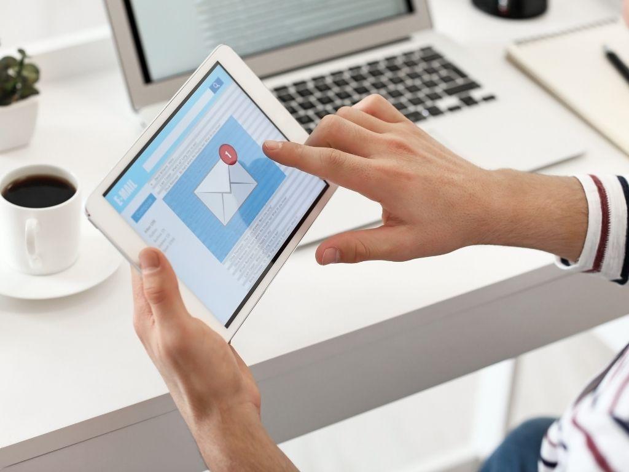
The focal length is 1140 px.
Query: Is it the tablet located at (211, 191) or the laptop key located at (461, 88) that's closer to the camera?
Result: the tablet
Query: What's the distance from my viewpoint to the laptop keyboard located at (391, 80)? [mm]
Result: 1122 mm
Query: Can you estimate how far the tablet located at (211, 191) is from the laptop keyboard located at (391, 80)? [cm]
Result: 34 cm
